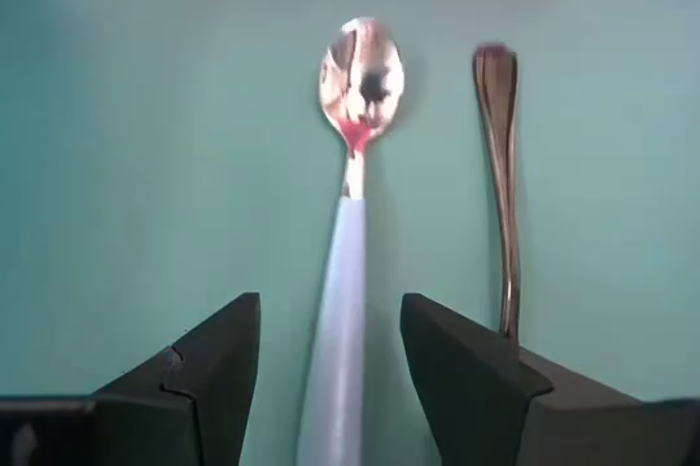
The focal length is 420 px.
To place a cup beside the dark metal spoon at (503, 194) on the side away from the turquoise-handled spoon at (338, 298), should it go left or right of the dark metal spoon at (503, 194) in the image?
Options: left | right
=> right
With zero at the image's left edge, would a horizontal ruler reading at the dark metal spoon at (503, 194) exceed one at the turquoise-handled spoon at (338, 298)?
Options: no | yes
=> yes
